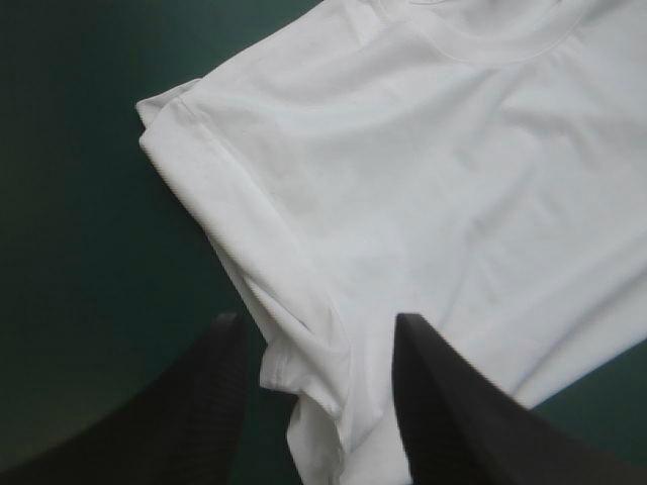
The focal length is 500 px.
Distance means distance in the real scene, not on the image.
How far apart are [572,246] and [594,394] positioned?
95mm

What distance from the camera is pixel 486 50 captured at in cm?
36.4

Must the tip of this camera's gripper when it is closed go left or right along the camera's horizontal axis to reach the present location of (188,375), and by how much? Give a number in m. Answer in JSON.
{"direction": "left", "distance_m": 0.024}

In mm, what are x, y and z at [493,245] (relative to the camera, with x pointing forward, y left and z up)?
(334, -116, -18)

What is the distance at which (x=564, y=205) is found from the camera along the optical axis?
344 millimetres

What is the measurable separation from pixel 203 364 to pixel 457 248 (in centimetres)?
26.5

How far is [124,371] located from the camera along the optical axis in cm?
30.3

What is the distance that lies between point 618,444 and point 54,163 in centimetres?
40.1

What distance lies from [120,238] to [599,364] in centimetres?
31.7

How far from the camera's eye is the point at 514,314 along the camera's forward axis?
324mm

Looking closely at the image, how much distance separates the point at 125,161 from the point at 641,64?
37.5 centimetres

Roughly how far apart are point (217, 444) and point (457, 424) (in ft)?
0.145

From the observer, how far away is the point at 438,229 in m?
0.332

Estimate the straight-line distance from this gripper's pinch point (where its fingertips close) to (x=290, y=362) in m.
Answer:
0.178

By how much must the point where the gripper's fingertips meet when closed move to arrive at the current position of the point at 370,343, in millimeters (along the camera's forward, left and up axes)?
(178, -29, -43)

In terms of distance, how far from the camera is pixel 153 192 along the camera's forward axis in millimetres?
330

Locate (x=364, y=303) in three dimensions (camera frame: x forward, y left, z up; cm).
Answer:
(30.9, -2.8, -5.3)

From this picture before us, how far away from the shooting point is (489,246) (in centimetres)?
33.3

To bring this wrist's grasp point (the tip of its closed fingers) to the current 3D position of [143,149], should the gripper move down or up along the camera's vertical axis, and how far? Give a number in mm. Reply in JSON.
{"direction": "up", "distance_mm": 74}

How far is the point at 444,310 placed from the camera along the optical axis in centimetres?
31.9

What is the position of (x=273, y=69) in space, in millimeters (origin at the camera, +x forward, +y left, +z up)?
(357, 33, 106)

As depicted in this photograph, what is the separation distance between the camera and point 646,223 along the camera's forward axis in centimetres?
34.6
